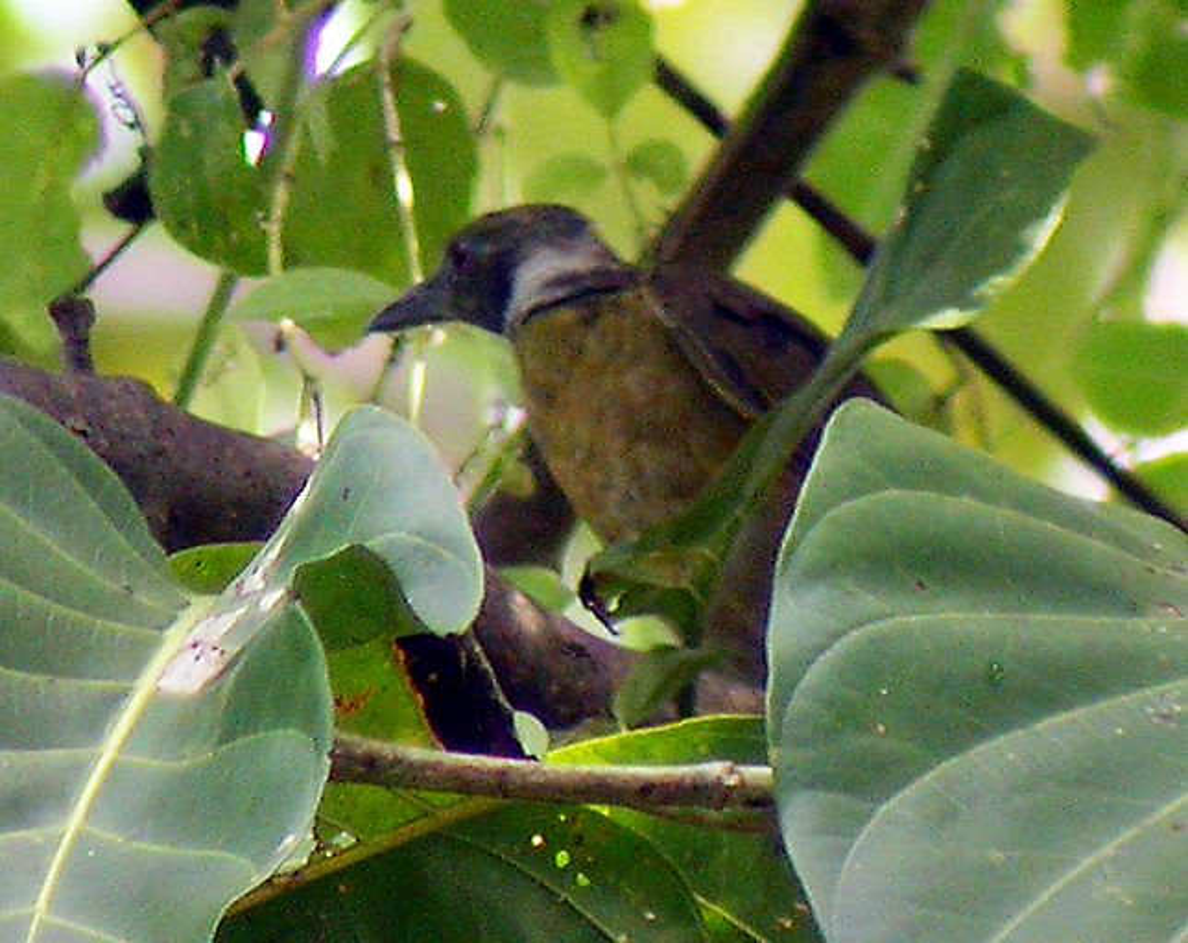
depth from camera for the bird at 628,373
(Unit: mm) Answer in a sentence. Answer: From where the picture was taken, the bird at 628,373 is about 841 millimeters away.
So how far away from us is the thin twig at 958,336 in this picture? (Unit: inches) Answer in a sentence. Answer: The distance from the camera to the thin twig at 958,336 is 31.5 inches.
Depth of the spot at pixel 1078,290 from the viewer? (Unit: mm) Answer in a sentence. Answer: In camera coordinates, the spot at pixel 1078,290 has a depth of 782 millimeters.
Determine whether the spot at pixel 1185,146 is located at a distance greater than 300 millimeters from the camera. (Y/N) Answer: Y.
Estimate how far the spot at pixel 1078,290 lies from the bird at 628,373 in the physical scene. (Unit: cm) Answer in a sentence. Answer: A string stretched from the bird at 628,373 to the spot at pixel 1078,290 would measure 12.1 centimeters.
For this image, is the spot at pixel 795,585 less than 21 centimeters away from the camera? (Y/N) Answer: N.
